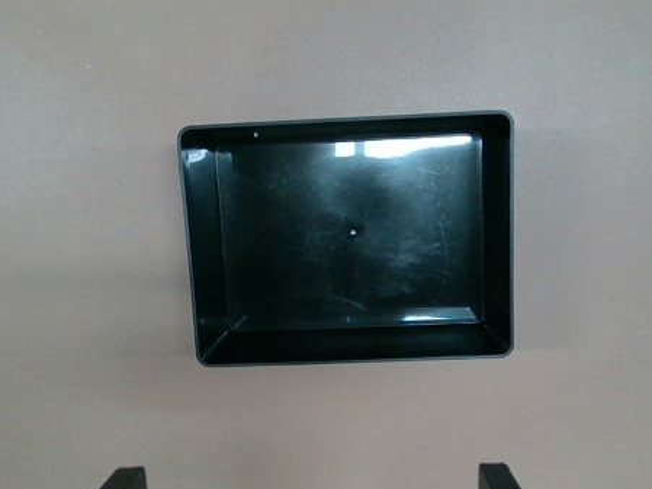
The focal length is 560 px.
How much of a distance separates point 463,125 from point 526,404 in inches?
13.18

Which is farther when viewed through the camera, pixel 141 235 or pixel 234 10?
pixel 141 235

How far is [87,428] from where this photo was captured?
0.703m

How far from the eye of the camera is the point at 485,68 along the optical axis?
0.611 m

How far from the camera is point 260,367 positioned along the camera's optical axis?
67.4 cm

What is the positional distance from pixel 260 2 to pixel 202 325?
35.5 cm

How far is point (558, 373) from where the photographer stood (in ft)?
2.111

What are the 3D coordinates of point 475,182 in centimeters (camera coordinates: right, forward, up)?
(16.8, 62.6, 6.9)

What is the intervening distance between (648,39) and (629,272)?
25.2cm

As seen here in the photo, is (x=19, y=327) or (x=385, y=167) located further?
(x=19, y=327)

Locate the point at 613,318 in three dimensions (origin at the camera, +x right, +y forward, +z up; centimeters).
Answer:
(33.2, 63.0, -8.6)

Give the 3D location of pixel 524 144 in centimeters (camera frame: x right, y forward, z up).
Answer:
(22.0, 61.7, 11.1)

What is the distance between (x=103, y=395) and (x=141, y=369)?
60 millimetres

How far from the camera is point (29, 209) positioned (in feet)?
2.216

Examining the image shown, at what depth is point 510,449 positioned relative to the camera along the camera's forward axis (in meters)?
0.659

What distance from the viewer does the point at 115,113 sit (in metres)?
0.654

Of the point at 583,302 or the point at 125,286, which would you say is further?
the point at 125,286

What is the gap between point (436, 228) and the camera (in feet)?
2.087

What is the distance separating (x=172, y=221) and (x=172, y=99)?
0.138m

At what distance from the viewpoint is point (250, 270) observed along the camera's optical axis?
0.662 m

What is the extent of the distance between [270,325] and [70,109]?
33.7cm
